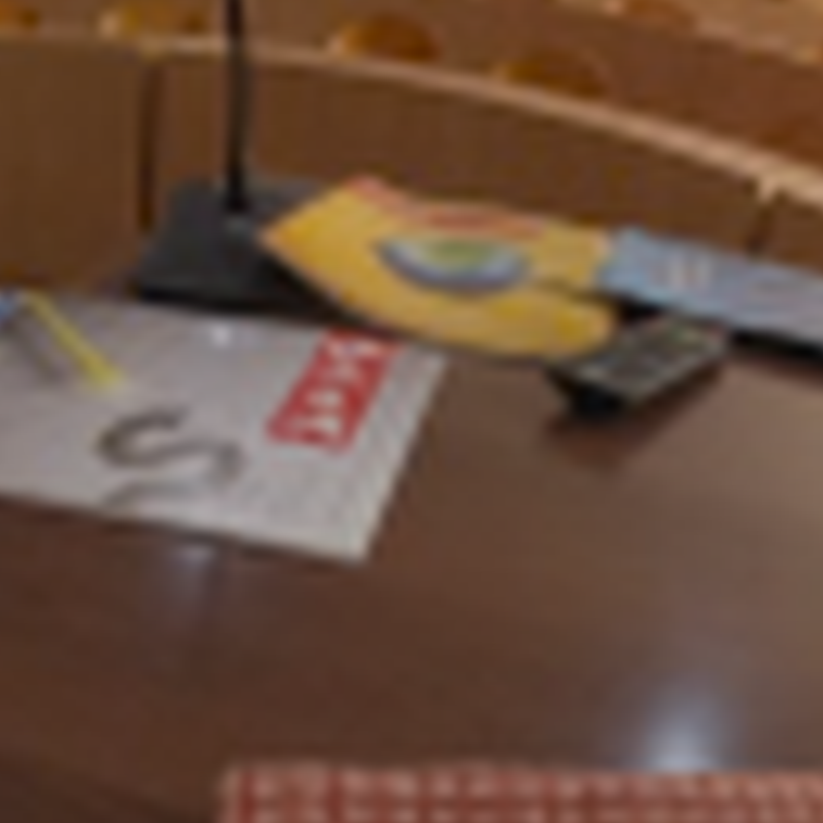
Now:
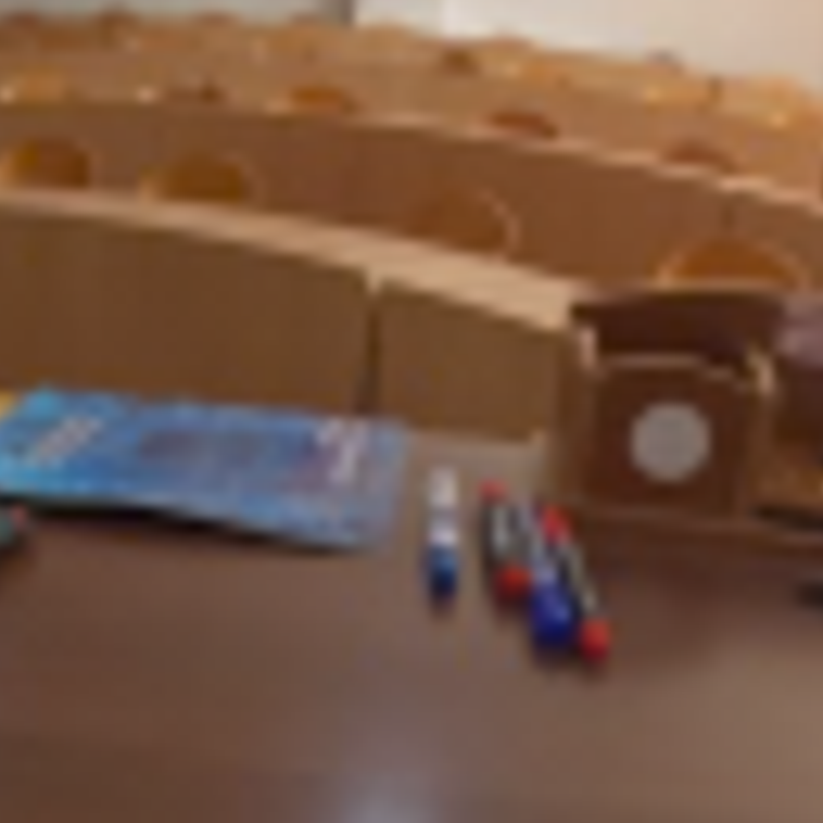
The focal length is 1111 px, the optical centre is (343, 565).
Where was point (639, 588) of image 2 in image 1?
out of view
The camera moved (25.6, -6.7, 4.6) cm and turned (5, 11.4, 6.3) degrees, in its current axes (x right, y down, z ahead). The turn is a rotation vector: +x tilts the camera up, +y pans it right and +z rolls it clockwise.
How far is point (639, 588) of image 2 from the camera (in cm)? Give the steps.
In image 1: out of view, so can't triangulate
Depth ≈ 61.3 cm
